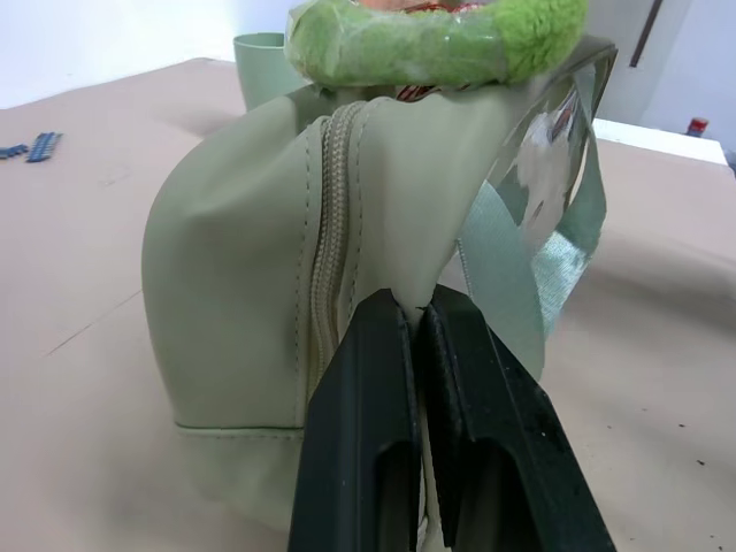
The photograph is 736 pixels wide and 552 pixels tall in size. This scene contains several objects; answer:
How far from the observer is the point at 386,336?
7.1 centimetres

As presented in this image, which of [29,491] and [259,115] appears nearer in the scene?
[259,115]

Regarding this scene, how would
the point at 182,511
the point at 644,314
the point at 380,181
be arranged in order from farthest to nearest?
the point at 644,314 → the point at 182,511 → the point at 380,181

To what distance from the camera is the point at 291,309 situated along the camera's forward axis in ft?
0.390

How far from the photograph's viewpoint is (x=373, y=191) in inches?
4.12

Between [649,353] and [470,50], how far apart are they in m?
0.238

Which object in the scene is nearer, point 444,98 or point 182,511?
point 444,98

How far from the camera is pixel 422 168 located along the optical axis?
96 mm

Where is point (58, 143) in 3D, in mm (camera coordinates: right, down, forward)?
(-322, -138, 462)

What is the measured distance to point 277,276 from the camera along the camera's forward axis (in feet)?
0.383

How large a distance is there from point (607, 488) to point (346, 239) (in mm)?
178

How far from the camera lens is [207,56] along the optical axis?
2.600 feet

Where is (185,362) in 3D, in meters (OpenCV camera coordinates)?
(-0.052, 0.024, 0.127)

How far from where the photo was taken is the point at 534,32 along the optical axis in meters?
0.108

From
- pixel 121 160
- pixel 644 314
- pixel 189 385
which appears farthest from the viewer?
pixel 121 160

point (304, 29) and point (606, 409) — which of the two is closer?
point (304, 29)

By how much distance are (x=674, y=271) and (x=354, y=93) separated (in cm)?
32.3

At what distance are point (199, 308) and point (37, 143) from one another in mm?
462

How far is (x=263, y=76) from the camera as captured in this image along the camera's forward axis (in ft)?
1.386

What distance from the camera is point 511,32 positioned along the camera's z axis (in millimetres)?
108

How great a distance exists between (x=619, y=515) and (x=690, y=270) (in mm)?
235

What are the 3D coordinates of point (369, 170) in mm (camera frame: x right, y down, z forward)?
(0, -25, 105)

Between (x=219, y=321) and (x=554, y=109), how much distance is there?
0.127 metres
